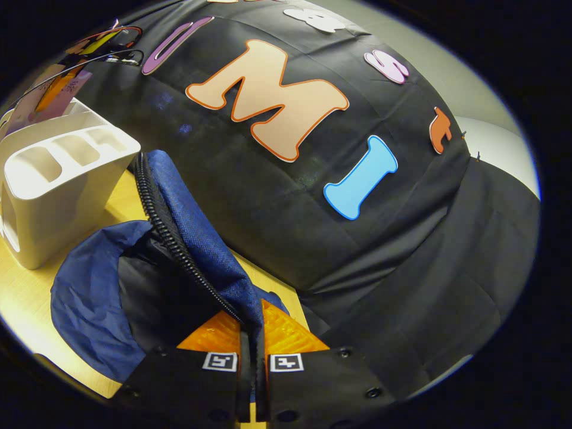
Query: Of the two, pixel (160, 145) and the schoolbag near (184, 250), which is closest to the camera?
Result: schoolbag near (184, 250)
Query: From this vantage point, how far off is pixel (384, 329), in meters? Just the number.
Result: 0.591
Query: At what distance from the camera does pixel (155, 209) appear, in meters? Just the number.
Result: 0.073
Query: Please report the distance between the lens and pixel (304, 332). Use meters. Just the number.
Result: 0.086
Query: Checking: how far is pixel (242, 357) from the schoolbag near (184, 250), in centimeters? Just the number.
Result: 6.6
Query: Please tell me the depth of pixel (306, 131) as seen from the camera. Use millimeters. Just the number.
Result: 459
